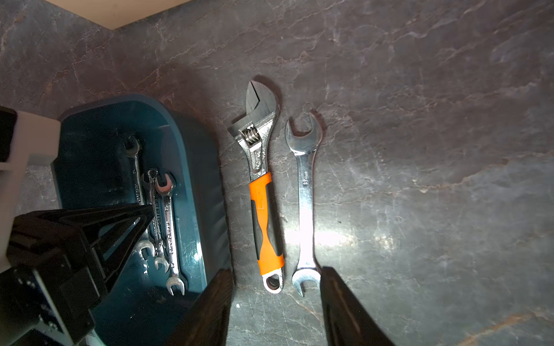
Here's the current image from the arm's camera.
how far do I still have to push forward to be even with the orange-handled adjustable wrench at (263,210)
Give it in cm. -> 9.5cm
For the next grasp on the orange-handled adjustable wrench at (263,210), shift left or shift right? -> Left
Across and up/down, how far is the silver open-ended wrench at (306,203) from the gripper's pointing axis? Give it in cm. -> Right: 3.1cm, down: 2.5cm
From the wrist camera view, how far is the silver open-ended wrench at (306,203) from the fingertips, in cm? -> 10.3cm
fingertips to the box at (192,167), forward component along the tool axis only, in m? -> 0.078m
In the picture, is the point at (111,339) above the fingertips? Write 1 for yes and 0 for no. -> 0
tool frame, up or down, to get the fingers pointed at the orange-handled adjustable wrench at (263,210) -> Down
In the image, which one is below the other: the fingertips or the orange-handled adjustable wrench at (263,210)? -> The fingertips
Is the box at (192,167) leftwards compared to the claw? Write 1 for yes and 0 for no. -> 1
